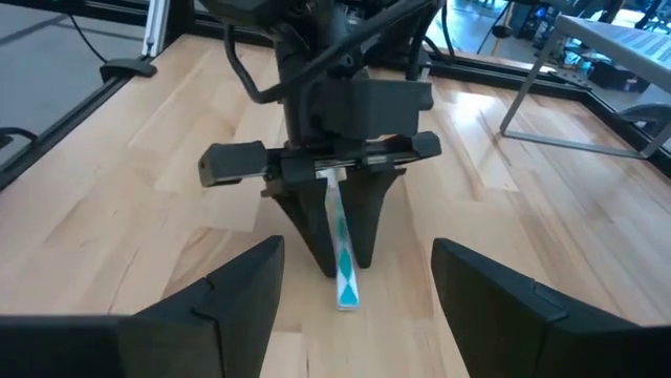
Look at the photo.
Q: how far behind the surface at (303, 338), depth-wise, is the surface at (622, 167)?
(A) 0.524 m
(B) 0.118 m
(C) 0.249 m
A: C
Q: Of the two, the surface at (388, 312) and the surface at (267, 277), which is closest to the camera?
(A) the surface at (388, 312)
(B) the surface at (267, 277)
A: B
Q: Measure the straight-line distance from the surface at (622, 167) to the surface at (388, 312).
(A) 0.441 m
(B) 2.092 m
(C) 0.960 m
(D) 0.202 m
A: A
